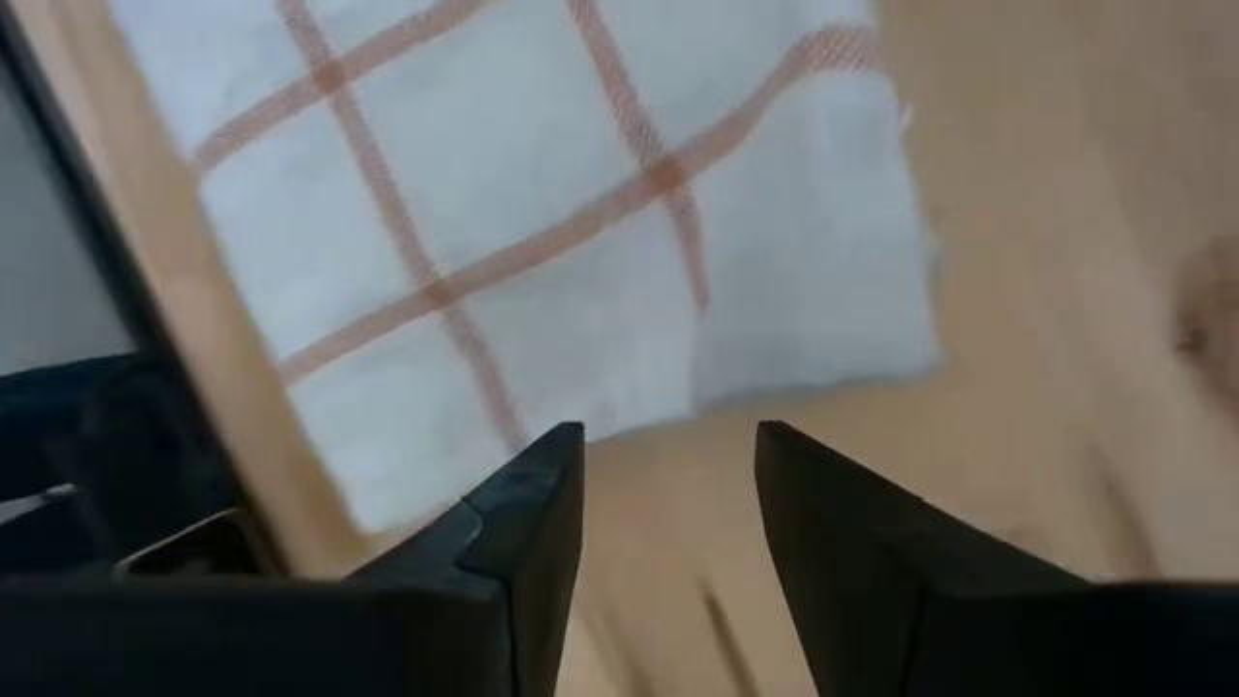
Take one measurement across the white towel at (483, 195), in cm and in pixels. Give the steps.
True span ≈ 20.2 cm
Edge pixels: (231, 269), (885, 77)
Span in pixels = √((885 − 231)² + (269 − 77)²) = 682 px
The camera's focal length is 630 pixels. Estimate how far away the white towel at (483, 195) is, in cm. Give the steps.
Distance = focal length × true span / span in pixels = 630 × 20.2 / 682 = 18.7 cm
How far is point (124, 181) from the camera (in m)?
0.204
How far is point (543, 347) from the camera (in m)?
0.186
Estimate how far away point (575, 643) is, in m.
0.201
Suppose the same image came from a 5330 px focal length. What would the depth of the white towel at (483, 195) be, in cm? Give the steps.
Distance = focal length × true span / span in pixels = 5330 × 20.2 / 682 = 157.9 cm
